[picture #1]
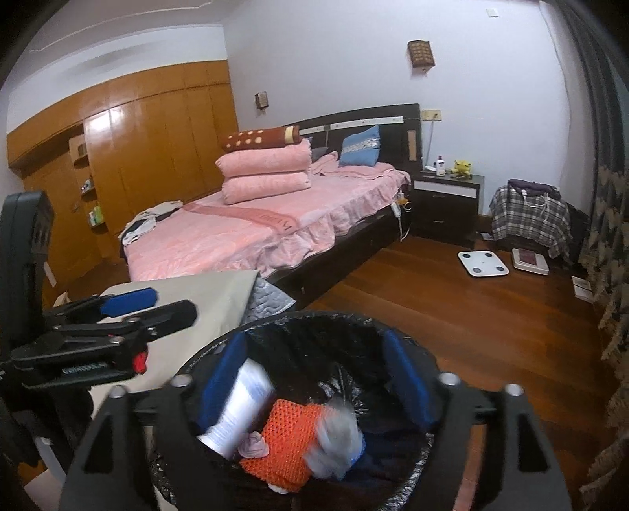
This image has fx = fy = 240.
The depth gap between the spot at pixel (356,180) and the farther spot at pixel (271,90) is 2.9ft.
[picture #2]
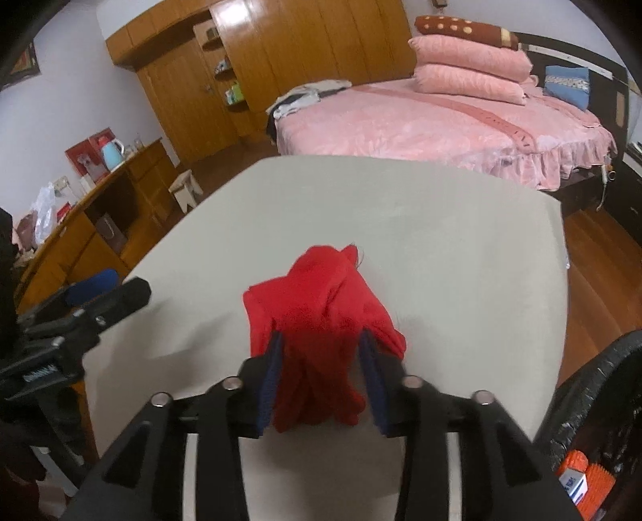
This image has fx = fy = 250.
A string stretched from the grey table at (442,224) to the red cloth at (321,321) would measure 0.6ft.
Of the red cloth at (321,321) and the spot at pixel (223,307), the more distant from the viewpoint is the spot at pixel (223,307).
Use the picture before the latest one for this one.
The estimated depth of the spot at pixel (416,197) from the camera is 5.1ft.
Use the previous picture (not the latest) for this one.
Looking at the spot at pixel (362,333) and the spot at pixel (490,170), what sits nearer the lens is the spot at pixel (362,333).
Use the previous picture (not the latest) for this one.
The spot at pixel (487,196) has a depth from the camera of 4.7ft.
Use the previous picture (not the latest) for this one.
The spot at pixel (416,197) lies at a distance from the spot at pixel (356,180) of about 1.5ft.
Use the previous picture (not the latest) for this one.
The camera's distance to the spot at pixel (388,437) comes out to 0.7ft.
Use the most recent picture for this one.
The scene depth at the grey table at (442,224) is 0.8ft.
